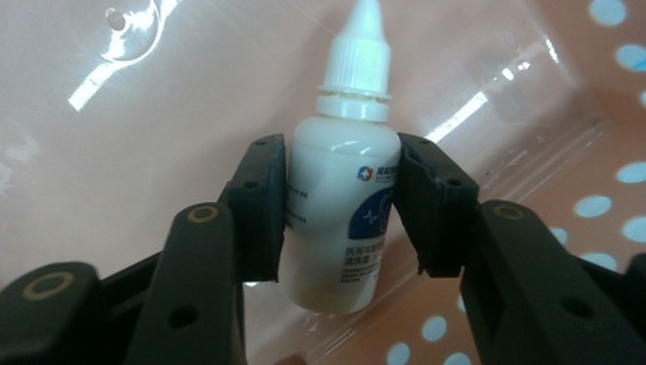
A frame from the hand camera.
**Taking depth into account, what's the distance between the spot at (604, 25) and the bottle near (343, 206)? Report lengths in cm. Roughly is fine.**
Around 8 centimetres.

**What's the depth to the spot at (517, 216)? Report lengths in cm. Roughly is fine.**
It's about 7 centimetres away.

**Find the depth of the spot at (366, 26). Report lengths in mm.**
Somewhere near 84 millimetres.

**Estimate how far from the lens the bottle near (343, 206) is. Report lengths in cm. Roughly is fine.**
The camera is 9 centimetres from the bottle near (343, 206).

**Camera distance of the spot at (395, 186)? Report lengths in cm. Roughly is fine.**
Somewhere near 10 centimetres.

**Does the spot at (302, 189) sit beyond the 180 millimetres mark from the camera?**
No

